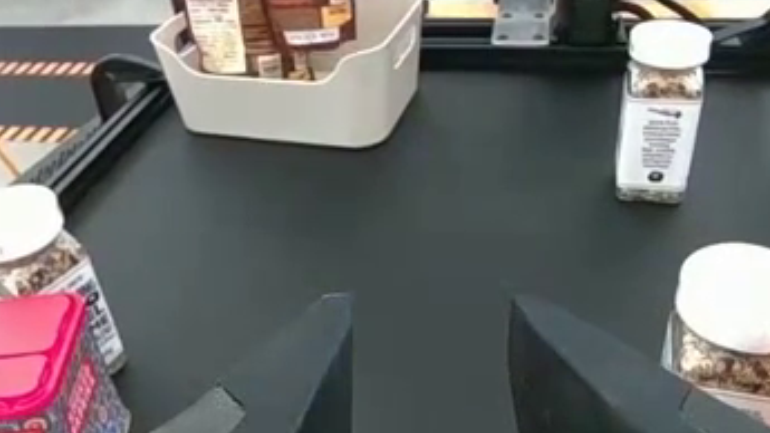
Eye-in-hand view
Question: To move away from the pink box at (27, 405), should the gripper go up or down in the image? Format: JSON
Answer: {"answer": "up"}

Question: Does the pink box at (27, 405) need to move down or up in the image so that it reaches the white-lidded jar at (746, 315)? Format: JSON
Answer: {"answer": "up"}

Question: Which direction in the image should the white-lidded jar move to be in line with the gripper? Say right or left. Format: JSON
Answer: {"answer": "left"}

